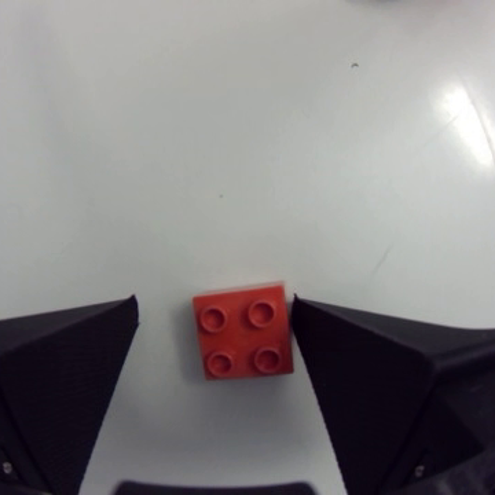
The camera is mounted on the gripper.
Prompt: Report the depth value at the red duplo brick at (x=244, y=332).
Response: 10.0 centimeters.

Prompt: What's the red duplo brick at (x=244, y=332)'s width?
Response: 3.1 centimeters.

